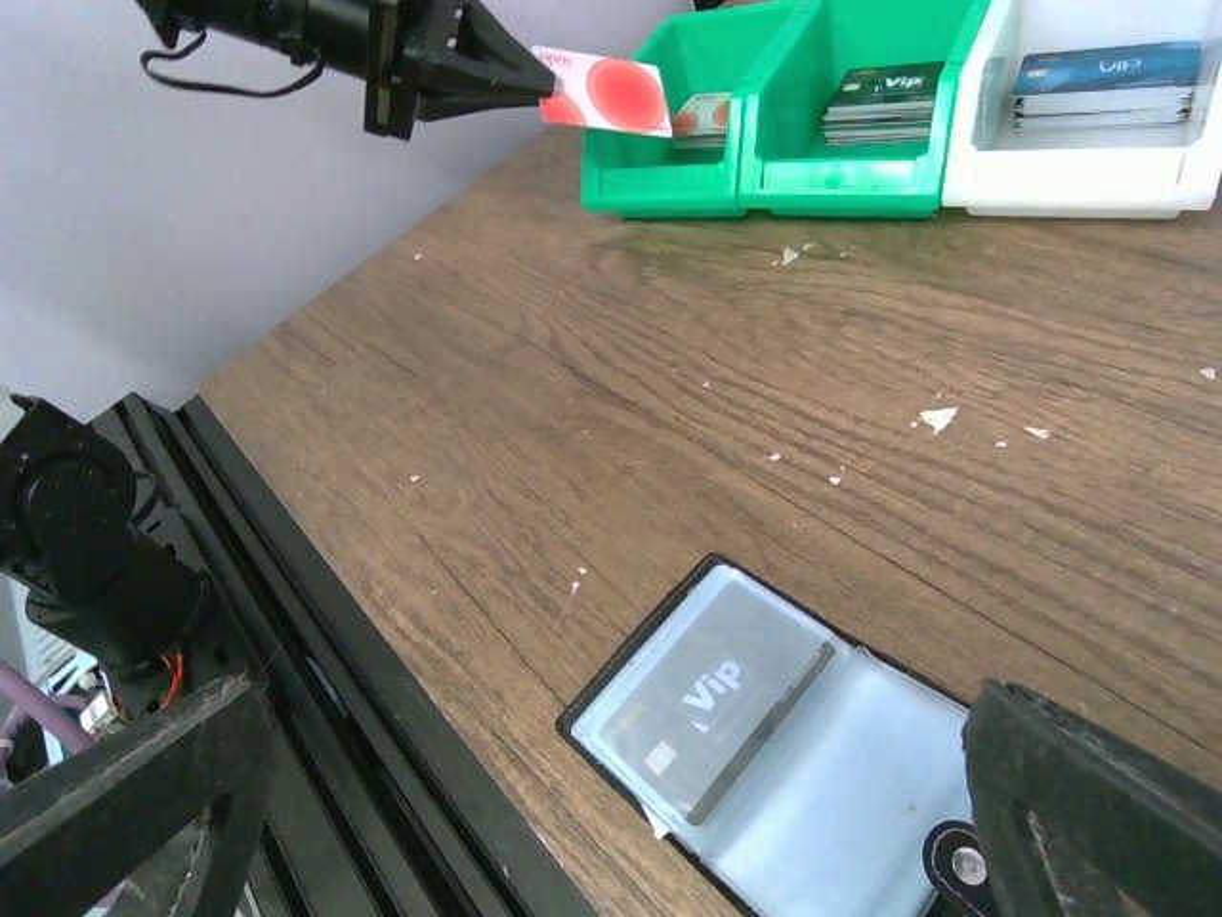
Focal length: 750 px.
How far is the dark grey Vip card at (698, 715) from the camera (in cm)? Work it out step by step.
Physical span ≈ 8.5 cm
Edges: (645, 782), (781, 612)
Span in pixels = √((781 - 645)² + (782 - 612)²) = 218 px
Depth = focal length · physical span / span in pixels = 750 · 8.5 / 218 = 29.2 cm
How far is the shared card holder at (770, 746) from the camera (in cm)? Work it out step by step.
Physical span ≈ 9.9 cm
Edges: (708, 871), (851, 638)
Span in pixels = √((851 - 708)² + (871 - 638)²) = 273 px
Depth = focal length · physical span / span in pixels = 750 · 9.9 / 273 = 27.2 cm
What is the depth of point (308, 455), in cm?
49.6
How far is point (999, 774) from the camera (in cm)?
8.6
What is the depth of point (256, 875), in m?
0.309
